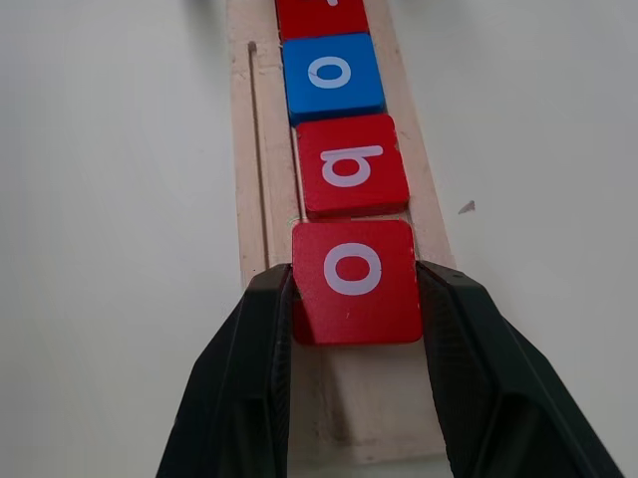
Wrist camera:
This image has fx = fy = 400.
(1) the depth at point (329, 53)? Answer in a sentence.
Solution: Relative to the camera, point (329, 53) sits at a depth of 12.4 cm.
(2) the depth at point (240, 350)? Answer in a sentence.
Solution: Relative to the camera, point (240, 350) sits at a depth of 6.5 cm.
(3) the depth at point (219, 292)? Answer in a sentence.
Solution: Relative to the camera, point (219, 292) sits at a depth of 11.2 cm.
(4) the depth at point (493, 117)? Answer in a sentence.
Solution: Relative to the camera, point (493, 117) sits at a depth of 12.9 cm.
